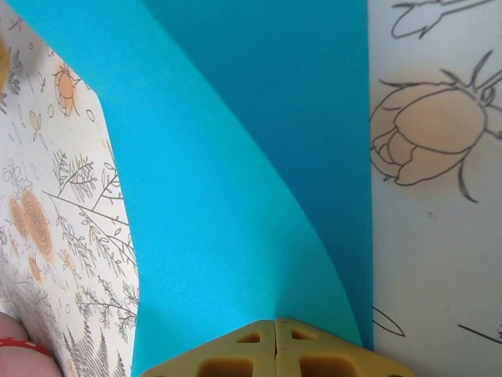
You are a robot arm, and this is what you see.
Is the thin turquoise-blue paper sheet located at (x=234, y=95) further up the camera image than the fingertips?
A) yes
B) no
A
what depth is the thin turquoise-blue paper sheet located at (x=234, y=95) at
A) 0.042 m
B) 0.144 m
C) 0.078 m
C
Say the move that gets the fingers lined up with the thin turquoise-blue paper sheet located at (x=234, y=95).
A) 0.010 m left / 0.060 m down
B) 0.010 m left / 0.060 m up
B
